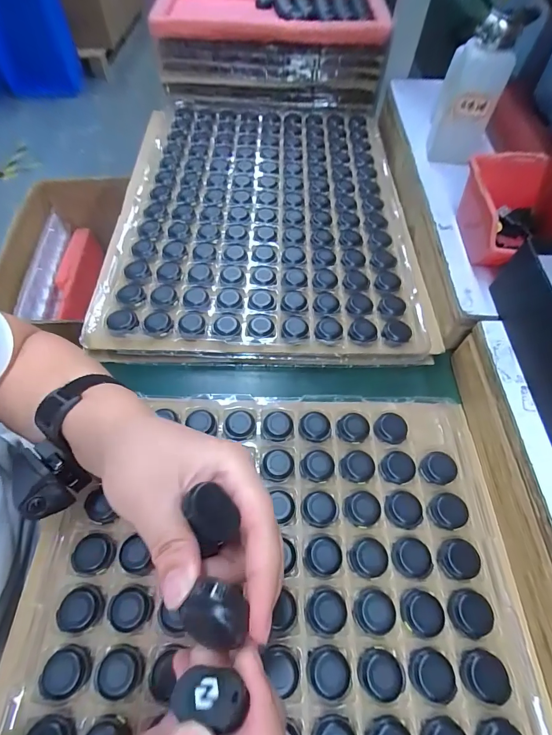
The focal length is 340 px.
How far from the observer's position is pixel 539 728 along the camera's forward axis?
0.700ft

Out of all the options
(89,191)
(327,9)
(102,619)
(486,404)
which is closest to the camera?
(102,619)

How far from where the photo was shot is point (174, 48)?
0.62 m

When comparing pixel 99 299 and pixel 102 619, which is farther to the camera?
pixel 99 299

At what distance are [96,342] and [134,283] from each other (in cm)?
8.4

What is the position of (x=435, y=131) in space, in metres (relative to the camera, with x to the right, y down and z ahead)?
(0.196, -0.288, 0.451)

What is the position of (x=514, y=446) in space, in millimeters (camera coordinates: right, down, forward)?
(193, 65, 278)

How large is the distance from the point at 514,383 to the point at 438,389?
0.08 metres

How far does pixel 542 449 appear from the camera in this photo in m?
0.27

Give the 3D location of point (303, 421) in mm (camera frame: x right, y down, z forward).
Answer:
(26, 53, 327)

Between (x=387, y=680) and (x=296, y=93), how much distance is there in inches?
32.27

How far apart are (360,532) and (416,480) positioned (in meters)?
0.07

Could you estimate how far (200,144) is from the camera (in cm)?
55.7

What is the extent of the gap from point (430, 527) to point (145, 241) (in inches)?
17.28

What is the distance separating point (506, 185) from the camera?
1.239 feet

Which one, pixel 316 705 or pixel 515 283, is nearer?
pixel 316 705

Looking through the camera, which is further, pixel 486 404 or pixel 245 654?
pixel 486 404

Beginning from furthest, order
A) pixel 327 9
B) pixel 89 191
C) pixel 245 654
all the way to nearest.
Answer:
pixel 89 191 > pixel 327 9 > pixel 245 654

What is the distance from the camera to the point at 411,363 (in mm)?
371

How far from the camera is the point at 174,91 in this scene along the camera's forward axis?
2.240ft

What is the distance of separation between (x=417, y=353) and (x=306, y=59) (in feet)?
1.78

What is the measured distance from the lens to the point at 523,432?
27.2cm

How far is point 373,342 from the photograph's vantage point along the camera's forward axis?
0.36 m
